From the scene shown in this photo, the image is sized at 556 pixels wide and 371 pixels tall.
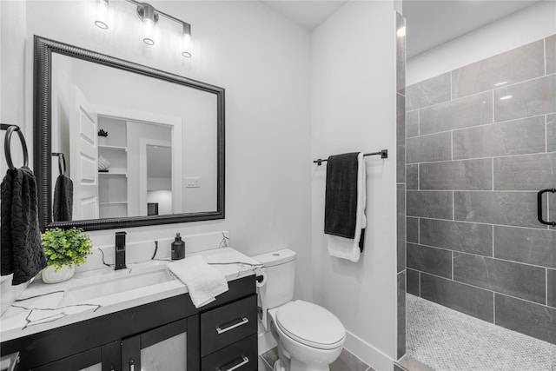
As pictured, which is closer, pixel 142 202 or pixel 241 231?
pixel 142 202

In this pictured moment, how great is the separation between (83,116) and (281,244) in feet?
4.95

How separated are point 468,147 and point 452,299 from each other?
1410 millimetres

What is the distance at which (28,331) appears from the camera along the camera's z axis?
2.60 feet

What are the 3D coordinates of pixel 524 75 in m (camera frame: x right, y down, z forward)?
(1.90, -0.85, 1.93)

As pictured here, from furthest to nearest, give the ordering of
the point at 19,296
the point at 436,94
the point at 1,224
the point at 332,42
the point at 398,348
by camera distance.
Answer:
the point at 436,94
the point at 332,42
the point at 398,348
the point at 19,296
the point at 1,224

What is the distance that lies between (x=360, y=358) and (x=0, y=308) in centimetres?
198

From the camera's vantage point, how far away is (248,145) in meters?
1.85

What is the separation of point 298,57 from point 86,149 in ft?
5.63

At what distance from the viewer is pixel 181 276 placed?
3.81 ft

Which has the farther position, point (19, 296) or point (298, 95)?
point (298, 95)

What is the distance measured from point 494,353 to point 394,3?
2.46 meters

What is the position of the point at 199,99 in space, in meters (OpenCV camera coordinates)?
(-0.51, -0.56, 1.62)

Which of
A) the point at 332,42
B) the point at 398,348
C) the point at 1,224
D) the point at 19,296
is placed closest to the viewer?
the point at 1,224

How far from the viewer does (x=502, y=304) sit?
6.69 ft

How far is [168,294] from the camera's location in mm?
1054

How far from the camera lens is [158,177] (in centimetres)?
148

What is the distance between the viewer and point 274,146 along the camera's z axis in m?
1.99

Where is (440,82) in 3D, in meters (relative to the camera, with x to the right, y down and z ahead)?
(1.58, -1.00, 2.42)

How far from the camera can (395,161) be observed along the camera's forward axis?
63.0 inches

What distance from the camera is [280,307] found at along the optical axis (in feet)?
5.77

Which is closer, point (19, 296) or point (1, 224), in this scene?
point (1, 224)

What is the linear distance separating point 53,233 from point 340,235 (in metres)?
1.62
